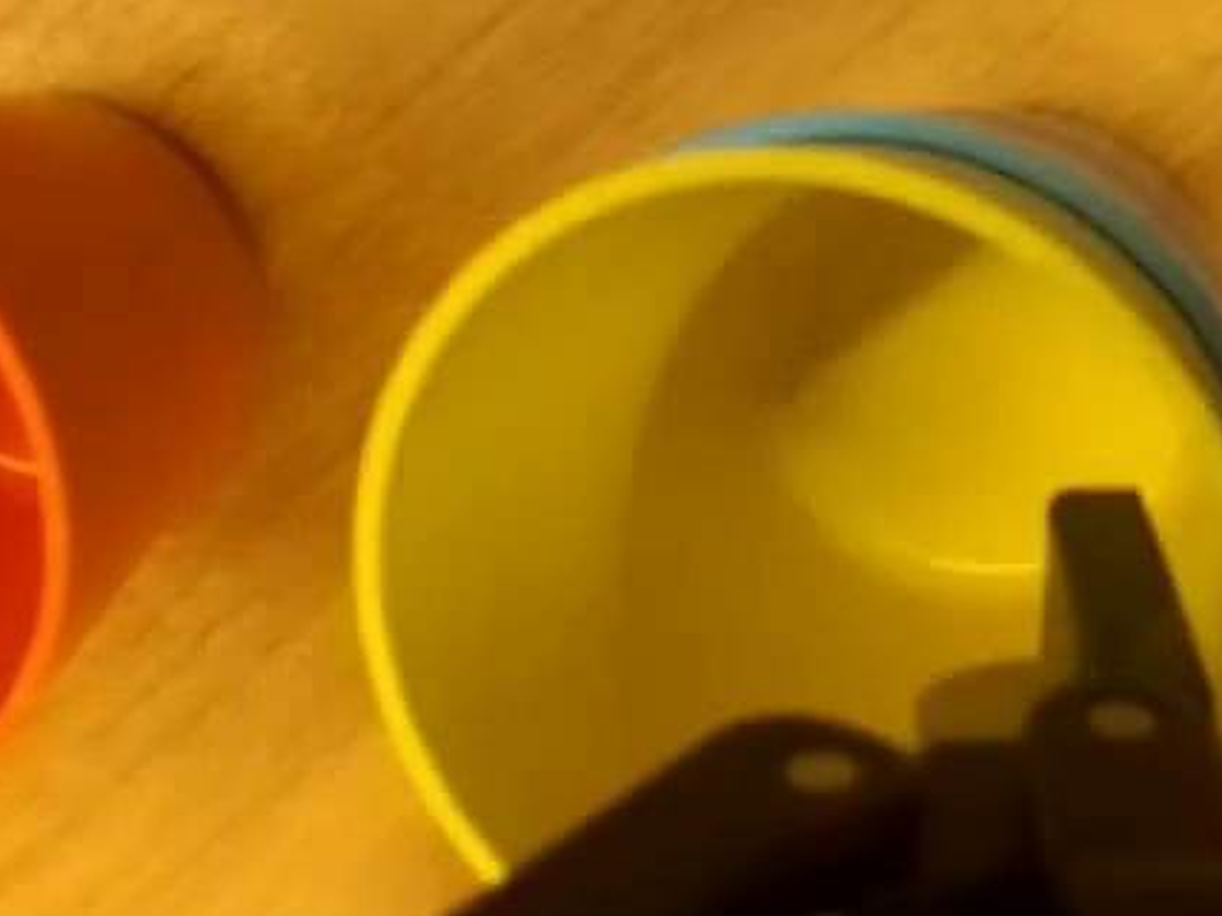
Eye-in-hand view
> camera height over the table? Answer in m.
Roughly 0.265 m
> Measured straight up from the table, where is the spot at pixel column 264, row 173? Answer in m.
Roughly 0.000 m
